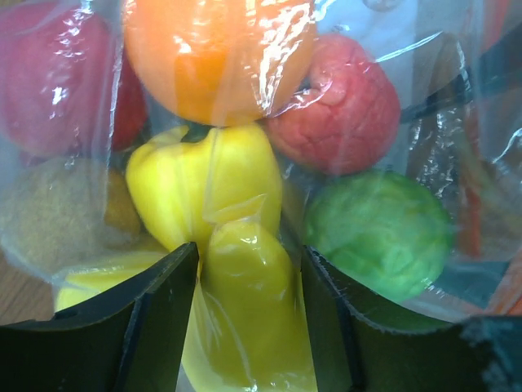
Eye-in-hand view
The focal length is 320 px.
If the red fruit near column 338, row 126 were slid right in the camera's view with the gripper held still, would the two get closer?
No.
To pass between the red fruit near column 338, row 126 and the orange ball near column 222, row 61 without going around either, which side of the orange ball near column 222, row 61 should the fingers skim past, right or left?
Right.
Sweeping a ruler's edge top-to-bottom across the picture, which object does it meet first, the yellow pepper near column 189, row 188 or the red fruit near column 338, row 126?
The red fruit.
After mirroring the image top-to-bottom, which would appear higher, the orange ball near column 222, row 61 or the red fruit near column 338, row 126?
The red fruit.
